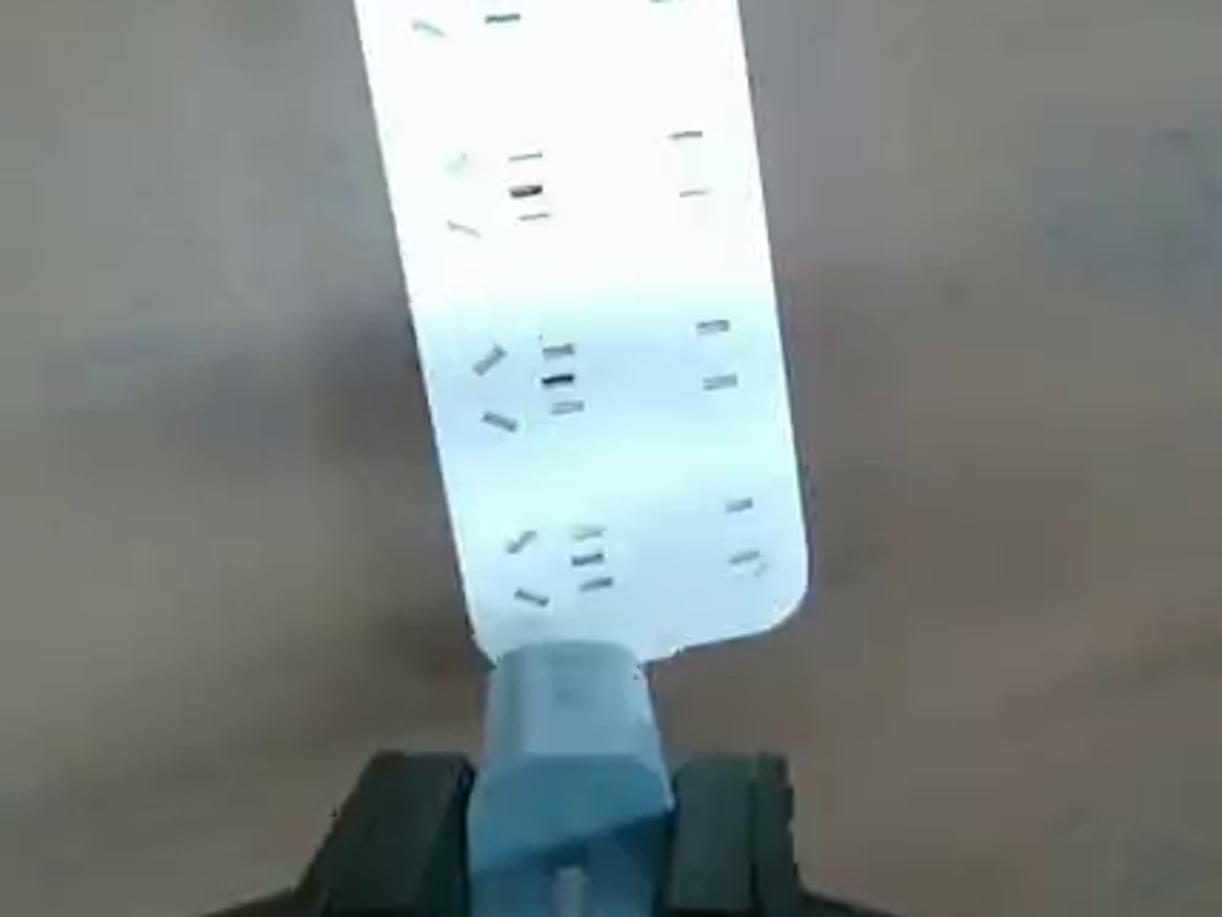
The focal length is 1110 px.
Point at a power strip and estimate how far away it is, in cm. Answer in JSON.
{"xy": [569, 221], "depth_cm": 24.2}
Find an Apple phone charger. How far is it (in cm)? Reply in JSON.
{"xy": [569, 775], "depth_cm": 13.4}
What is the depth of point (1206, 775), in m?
0.317
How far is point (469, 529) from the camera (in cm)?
25.2
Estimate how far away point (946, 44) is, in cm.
26.7
